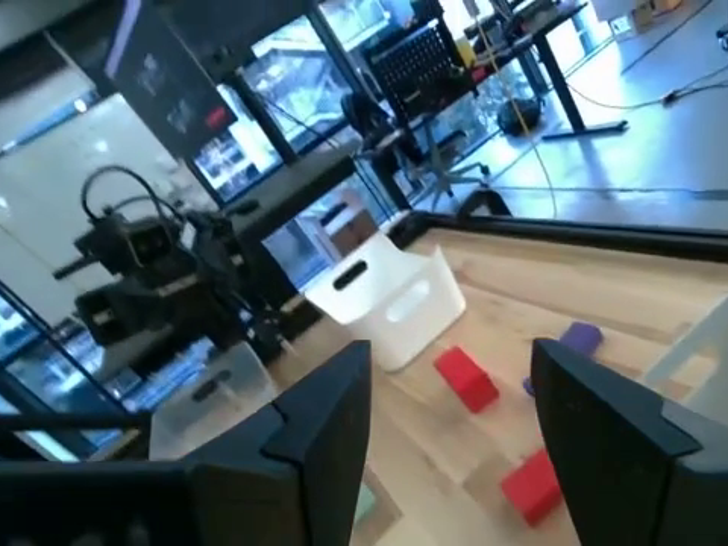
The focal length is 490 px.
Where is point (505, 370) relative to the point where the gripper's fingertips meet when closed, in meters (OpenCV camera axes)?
(0.107, 0.069, 0.325)

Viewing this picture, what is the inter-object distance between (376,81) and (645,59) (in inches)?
103.88

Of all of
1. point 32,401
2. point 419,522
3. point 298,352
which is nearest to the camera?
point 419,522

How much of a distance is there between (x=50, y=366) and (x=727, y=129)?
4097mm

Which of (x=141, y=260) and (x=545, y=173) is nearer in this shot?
(x=141, y=260)

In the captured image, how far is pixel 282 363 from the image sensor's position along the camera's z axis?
0.744 m

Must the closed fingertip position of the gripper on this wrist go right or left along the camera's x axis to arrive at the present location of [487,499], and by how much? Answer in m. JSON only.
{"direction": "right", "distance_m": 0.065}

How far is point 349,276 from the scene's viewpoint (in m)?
0.709

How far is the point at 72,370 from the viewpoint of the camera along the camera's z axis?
10.742 feet

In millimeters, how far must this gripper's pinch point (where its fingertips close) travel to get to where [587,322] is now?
358

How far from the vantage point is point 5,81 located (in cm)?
287.5

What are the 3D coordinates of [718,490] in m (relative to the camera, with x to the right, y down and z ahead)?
(0.037, 0.023, 0.047)

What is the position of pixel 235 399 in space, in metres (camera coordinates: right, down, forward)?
(-0.178, 0.179, 0.711)

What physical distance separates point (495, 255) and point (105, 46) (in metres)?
3.169

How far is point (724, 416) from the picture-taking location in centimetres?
24.6

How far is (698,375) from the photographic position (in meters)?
0.310

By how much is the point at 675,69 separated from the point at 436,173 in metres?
1.894

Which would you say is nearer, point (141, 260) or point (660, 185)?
point (141, 260)

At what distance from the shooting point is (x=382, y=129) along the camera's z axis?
2.830 meters

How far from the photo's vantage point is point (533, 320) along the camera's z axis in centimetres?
46.5

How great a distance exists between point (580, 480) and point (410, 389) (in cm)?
42.5

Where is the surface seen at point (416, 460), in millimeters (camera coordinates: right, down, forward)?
(44, 156, 406)

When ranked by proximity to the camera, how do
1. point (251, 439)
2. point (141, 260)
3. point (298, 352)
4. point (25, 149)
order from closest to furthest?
point (251, 439) → point (141, 260) → point (298, 352) → point (25, 149)

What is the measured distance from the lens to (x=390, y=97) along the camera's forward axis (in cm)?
253.6

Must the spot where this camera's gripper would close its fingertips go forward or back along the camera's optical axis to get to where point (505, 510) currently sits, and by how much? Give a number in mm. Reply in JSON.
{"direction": "forward", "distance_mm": 211}

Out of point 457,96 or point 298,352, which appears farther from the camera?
point 457,96

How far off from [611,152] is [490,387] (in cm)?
295.5
